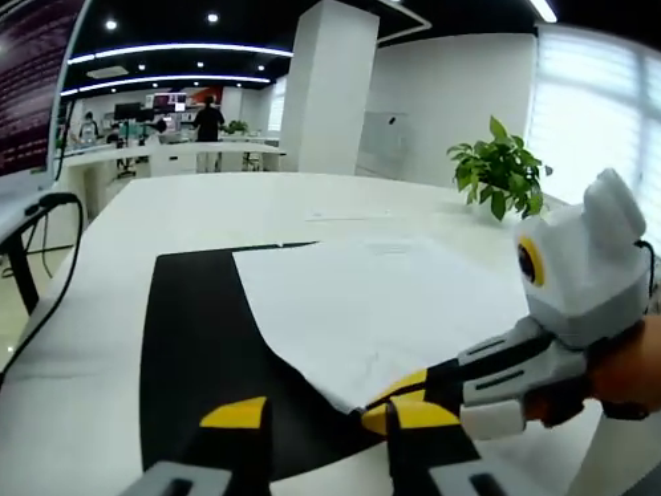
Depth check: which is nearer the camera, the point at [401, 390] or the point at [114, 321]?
the point at [401, 390]
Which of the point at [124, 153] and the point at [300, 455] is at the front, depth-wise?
the point at [300, 455]
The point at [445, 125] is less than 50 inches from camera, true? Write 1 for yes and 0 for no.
0
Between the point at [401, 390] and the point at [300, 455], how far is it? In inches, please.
roughly 3.0 inches
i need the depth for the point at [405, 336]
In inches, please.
roughly 9.8 inches
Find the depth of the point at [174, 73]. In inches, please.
roughly 188.9 inches
